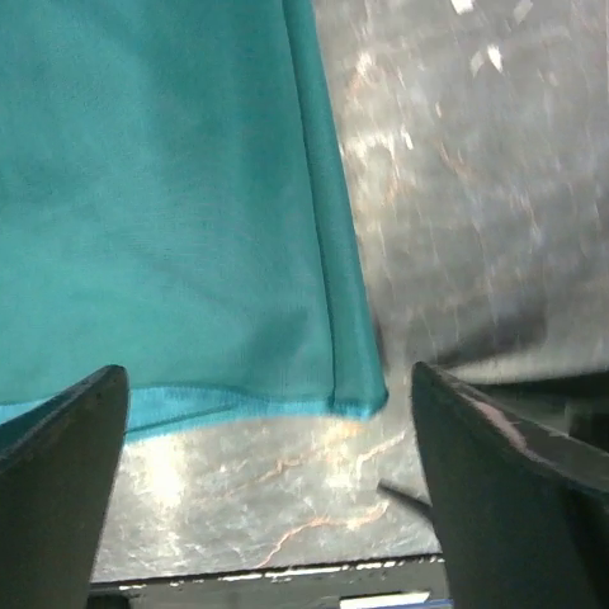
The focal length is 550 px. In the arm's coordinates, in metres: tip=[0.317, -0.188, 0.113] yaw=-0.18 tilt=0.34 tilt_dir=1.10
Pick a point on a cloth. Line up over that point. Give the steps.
Cloth: at (38, 190)
Spot straight below the gripper: (244, 229)
Offset right in the picture ≈ -0.081 m
Offset up in the picture ≈ 0.020 m
Picture right, in the arm's axes = (cos(yaw), sin(yaw)) = (cos(-0.18), sin(-0.18)) = (0.984, -0.179)
Picture up, in the arm's axes = (-sin(yaw), cos(yaw)) = (0.179, 0.984)
Move = offset right · picture right + offset up · picture up = -0.081 · (0.984, -0.179) + 0.020 · (0.179, 0.984) = (-0.076, 0.034) m
New position = tip + move = (0.317, -0.188) + (-0.076, 0.034) = (0.241, -0.154) m
Length of the move = √((-0.076)² + 0.034²) = 0.083 m
Lined up already (within 0.02 m)? 0.083 ≥ 0.02, so no
